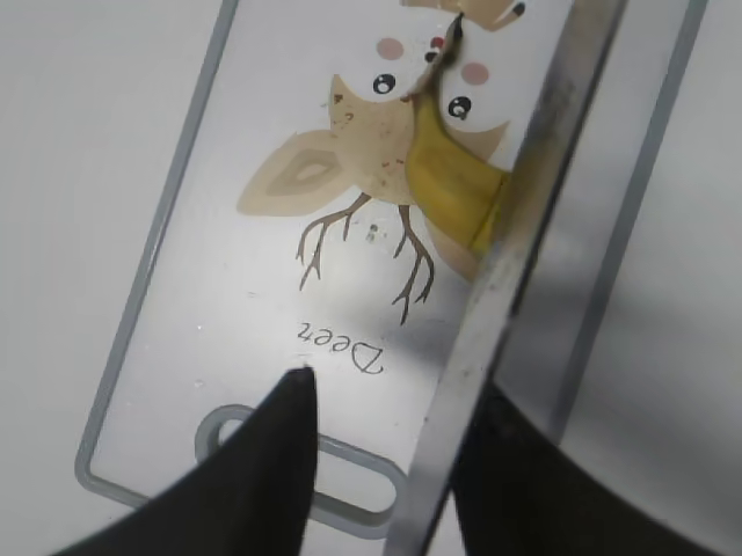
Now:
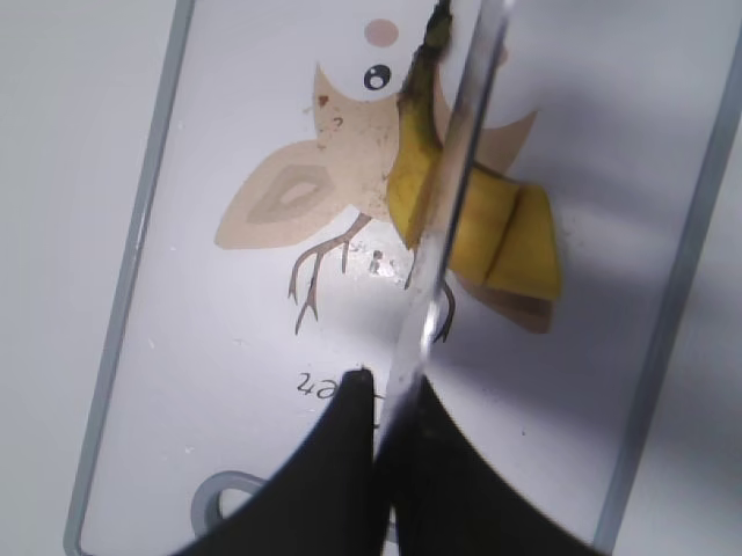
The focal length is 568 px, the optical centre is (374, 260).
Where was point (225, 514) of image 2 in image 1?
[221, 442]
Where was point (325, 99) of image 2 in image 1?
[339, 97]
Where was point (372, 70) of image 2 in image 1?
[380, 77]
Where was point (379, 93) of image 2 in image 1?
[385, 96]
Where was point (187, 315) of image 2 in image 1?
[206, 269]
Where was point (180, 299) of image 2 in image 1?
[201, 255]
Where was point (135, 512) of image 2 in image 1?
[144, 438]
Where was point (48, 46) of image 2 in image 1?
[102, 32]
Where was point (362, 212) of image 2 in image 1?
[363, 192]
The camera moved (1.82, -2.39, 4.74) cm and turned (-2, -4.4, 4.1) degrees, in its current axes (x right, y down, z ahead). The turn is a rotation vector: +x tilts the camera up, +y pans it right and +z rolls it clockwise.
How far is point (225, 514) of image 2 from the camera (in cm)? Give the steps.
Same point in image 1: (221, 442)
Lens distortion: small
With the camera's turn undone = (221, 442) rotated by (2, 4.4, -4.1) degrees = (280, 426)
Shift in y = 426 - 514 = -88 px
Pixels from centre = 426 - 260 = 166 px
Depth = (focal length · move down - pixels from centre · move ahead) / shift = (568 · (-2.39) - 166 · 4.74) / (-88) = (-1357.52 - 786.84) / (-88) = -2144.36 / (-88) = 24.4 cm
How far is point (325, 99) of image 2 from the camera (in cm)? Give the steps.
Same point in image 1: (339, 97)
Lens distortion: small
With the camera's turn undone = (339, 97) rotated by (2, 4.4, -4.1) degrees = (370, 77)
Shift in x = 370 - 325 = 45 px
Pixels from centre = 370 - 374 = -4 px
Depth = (focal length · move right - pixels from centre · move ahead) / shift = (568 · 1.82 - (-4) · 4.74) / 45 = (1033.76 - (-18.96)) / 45 = 1052.72 / 45 = 23.4 cm
